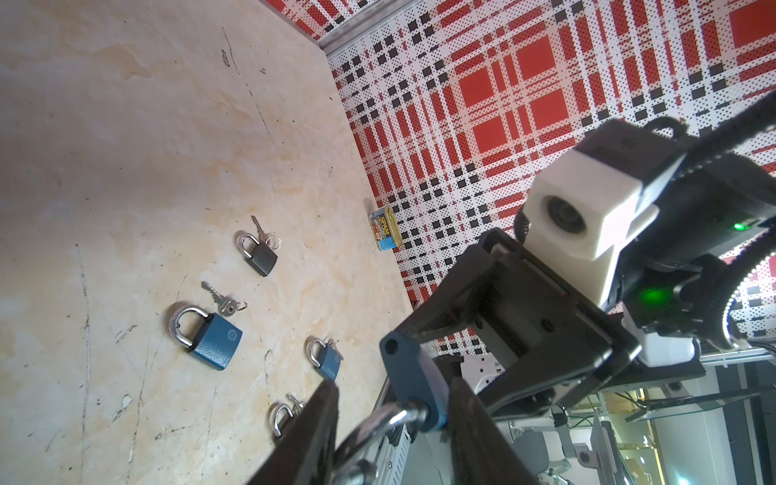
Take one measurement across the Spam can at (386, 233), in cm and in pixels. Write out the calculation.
Actual span ~ 9.7 cm
Opposite edges: (379, 209), (391, 249)
Span in pixels = sqrt((391 - 379)**2 + (249 - 209)**2) = 42 px
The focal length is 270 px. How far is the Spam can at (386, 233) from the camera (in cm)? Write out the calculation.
Depth = focal length * actual span / span in pixels = 270 * 9.7 / 42 = 62.4 cm
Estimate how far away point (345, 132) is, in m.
0.689
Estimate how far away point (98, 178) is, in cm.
21.4
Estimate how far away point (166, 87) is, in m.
0.286
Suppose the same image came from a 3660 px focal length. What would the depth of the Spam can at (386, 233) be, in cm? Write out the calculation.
Depth = focal length * actual span / span in pixels = 3660 * 9.7 / 42 = 845.3 cm
